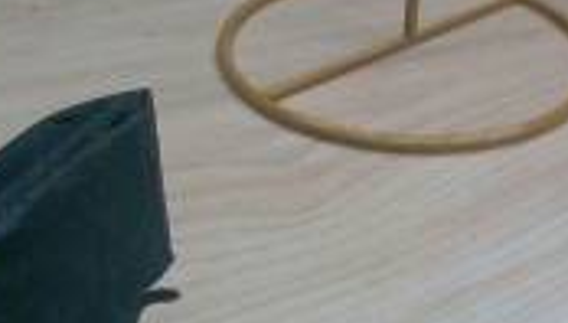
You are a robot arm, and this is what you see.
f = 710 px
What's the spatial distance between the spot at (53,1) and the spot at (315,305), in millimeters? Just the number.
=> 226
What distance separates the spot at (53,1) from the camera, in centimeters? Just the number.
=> 35.1
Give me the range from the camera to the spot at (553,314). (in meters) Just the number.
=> 0.179
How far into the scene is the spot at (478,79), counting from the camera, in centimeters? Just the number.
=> 27.7
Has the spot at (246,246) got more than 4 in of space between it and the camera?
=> Yes
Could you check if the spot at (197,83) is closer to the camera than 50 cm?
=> Yes
